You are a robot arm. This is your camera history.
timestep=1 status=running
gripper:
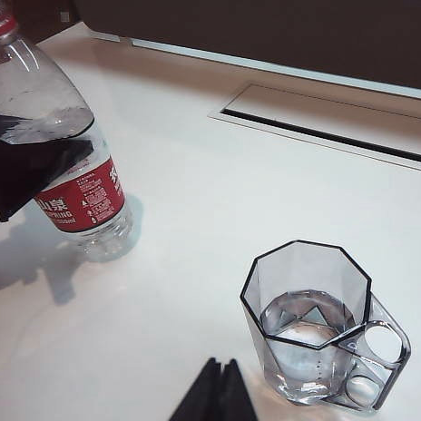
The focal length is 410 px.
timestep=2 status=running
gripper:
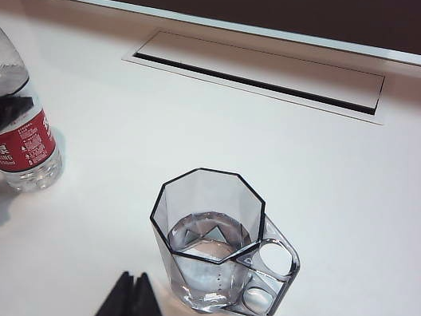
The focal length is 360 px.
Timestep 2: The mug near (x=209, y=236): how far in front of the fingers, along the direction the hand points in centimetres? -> 18.2
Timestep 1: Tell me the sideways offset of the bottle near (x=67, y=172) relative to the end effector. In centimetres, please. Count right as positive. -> -15.1
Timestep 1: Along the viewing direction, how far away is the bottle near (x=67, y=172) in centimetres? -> 32.9
